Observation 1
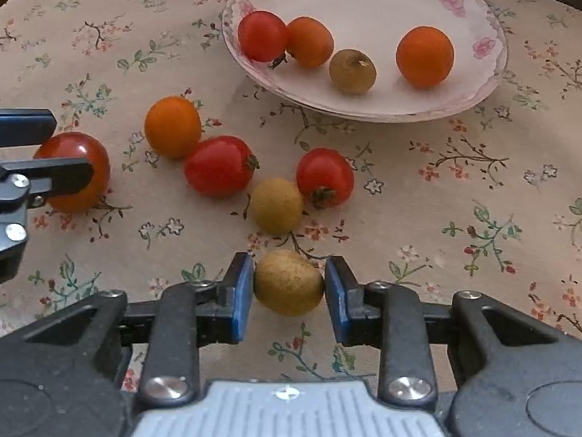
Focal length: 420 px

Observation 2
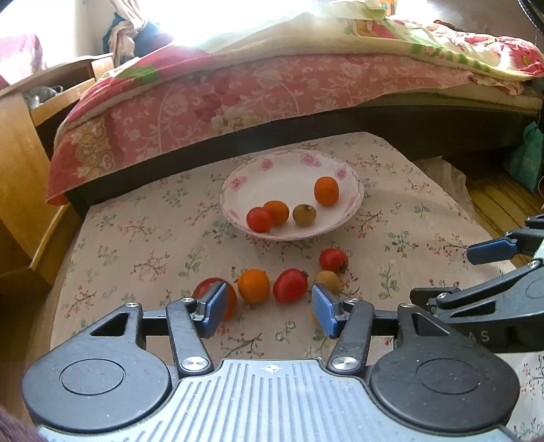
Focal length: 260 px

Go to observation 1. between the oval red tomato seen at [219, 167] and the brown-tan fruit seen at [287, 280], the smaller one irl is the brown-tan fruit.
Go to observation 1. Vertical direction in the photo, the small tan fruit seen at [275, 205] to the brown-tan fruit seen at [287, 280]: down.
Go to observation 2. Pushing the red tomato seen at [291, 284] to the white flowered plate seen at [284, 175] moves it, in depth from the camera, farther
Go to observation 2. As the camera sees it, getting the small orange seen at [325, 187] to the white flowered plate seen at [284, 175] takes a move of 47 millimeters to the left, 30 millimeters up and 72 millimeters forward.
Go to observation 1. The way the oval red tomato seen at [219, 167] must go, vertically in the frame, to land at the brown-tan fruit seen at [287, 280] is down.
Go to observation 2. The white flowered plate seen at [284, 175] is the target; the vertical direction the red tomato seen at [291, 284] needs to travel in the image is up.
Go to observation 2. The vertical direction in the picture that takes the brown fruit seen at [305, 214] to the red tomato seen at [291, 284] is down.
